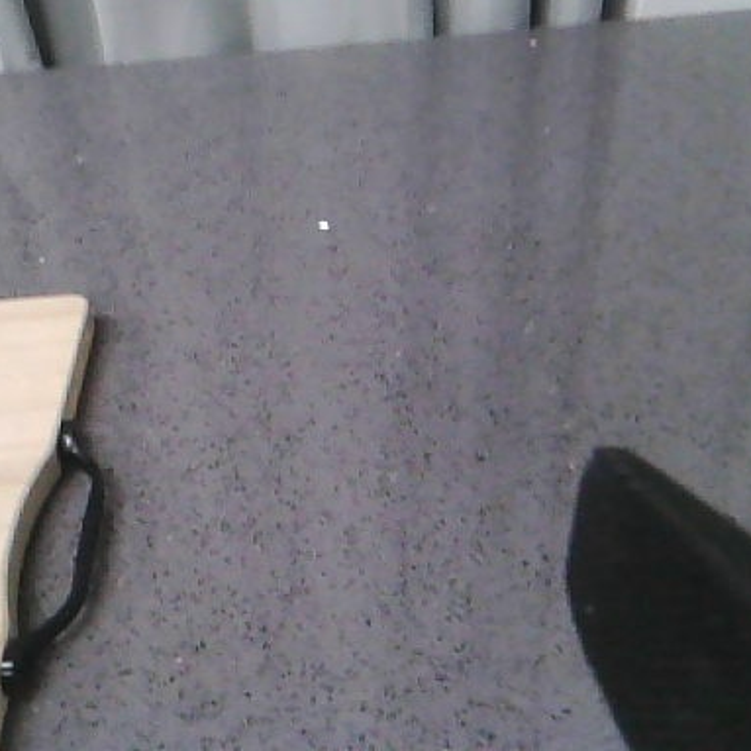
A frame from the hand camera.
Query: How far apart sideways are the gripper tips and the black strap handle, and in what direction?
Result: left by 81 mm
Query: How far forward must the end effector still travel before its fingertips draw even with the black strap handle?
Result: 150 mm
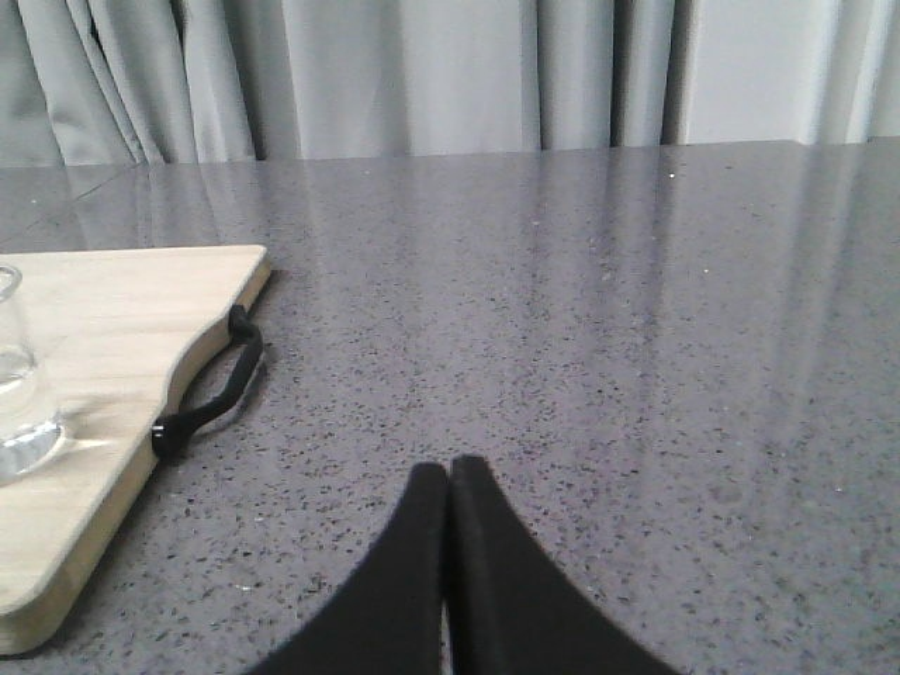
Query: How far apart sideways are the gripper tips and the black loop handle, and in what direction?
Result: left by 104 mm
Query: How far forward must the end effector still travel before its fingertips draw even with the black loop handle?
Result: 131 mm
